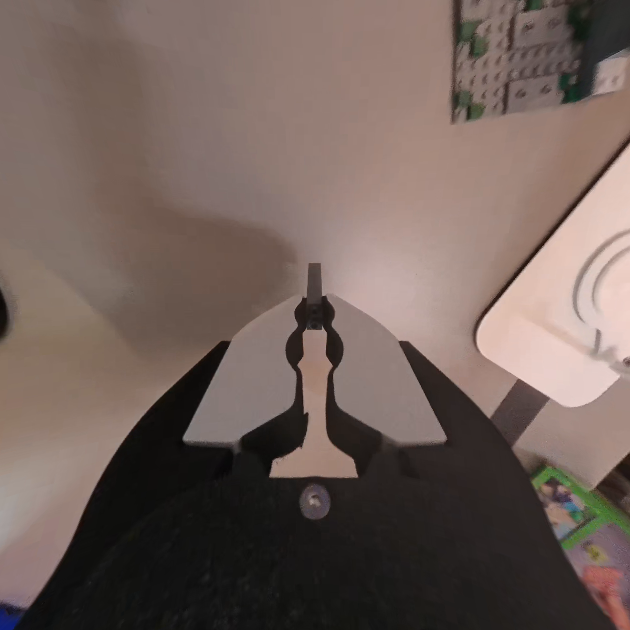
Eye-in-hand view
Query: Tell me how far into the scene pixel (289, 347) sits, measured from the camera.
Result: Approx. 3.7 inches
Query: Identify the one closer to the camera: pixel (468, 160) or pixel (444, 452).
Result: Pixel (444, 452)
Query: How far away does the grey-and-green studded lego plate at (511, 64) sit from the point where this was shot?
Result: Approx. 6.5 inches
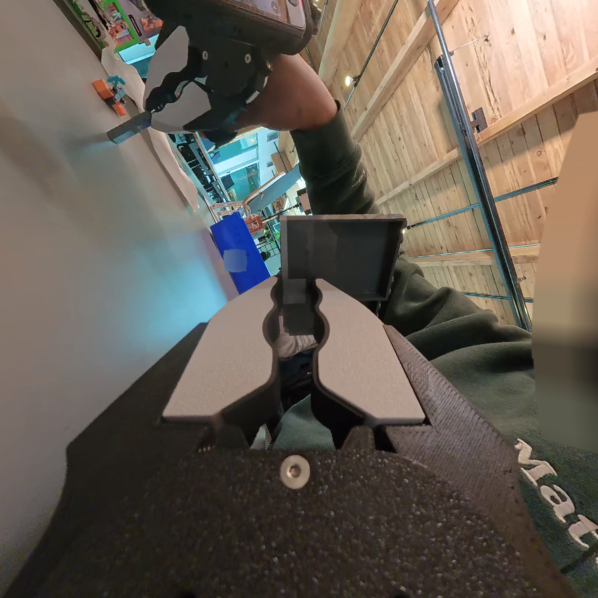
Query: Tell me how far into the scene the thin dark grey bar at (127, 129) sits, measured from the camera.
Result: Approx. 10.4 inches
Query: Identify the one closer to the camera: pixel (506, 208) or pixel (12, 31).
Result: Pixel (12, 31)
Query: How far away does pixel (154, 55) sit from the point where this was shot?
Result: Approx. 9.1 inches
